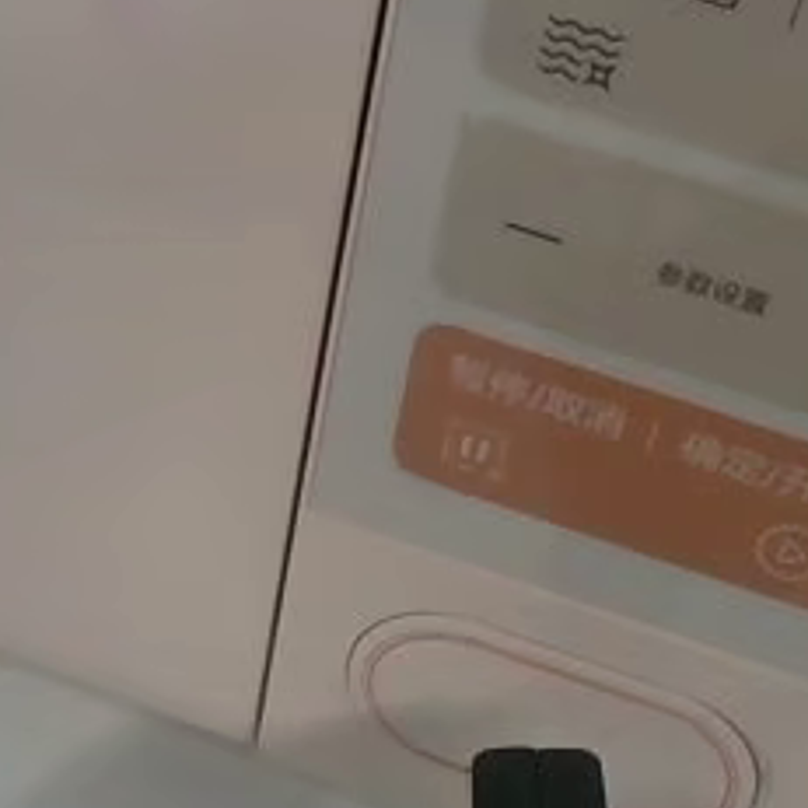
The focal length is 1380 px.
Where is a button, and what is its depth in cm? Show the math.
Position in the image: (456, 687)
Opposite edges: (350, 655), (752, 797)
Apparent size = √((752 − 350)² + (797 − 655)²) = 426 px
True size ≈ 5.7 cm
Distance from the camera = focal length × true size / apparent size = 1380 × 5.7 / 426 = 18.5 cm
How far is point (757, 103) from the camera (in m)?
0.136
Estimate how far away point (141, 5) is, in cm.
15.0
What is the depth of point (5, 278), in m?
0.175
